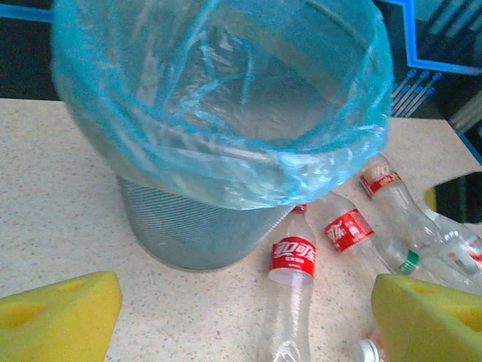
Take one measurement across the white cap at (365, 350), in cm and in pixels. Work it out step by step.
Physical size ≈ 2.9 cm
Endpoints: (352, 350), (376, 350)
Size in pixels = 376 - 352 = 24 px
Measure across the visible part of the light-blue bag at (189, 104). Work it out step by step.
Physical size ≈ 22.3 cm
Endpoints: (67, 104), (389, 104)
Size in pixels = 389 - 67 = 322 px
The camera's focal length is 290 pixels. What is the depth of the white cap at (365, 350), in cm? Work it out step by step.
Depth = focal length * physical size / size in pixels = 290 * 2.9 / 24 = 35.0 cm
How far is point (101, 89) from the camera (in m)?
0.160
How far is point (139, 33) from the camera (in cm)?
28.4
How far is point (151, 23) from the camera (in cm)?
29.1
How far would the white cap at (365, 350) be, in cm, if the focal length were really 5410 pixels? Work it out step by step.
Depth = focal length * physical size / size in pixels = 5410 * 2.9 / 24 = 653.7 cm
